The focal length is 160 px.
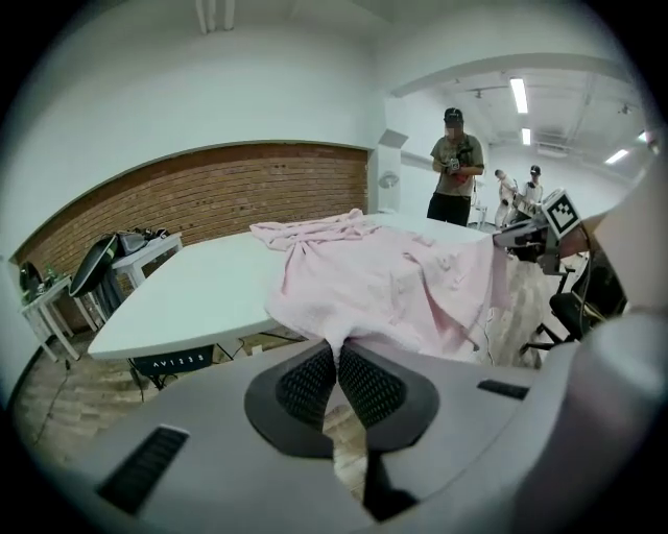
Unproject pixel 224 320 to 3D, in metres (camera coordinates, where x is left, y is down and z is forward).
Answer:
(0.141, 0.075, 0.172)

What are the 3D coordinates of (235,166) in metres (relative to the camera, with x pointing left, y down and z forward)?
(0.893, -0.867, 1.148)

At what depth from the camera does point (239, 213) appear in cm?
131.7

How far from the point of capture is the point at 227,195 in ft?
3.95

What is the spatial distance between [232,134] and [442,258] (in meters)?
1.64

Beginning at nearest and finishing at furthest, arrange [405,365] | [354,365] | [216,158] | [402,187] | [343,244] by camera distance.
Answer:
[405,365] → [354,365] → [343,244] → [216,158] → [402,187]

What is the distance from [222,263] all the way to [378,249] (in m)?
0.37

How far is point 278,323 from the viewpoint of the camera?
180 millimetres

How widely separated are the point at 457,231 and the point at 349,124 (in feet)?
5.34

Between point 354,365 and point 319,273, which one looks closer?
point 354,365

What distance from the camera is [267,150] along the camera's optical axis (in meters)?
1.23

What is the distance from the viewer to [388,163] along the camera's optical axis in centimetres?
169.8

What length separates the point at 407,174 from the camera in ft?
6.91

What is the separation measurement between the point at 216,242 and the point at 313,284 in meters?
0.52

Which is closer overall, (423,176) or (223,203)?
(223,203)

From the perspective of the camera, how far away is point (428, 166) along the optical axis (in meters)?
2.26

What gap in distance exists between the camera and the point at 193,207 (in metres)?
1.08
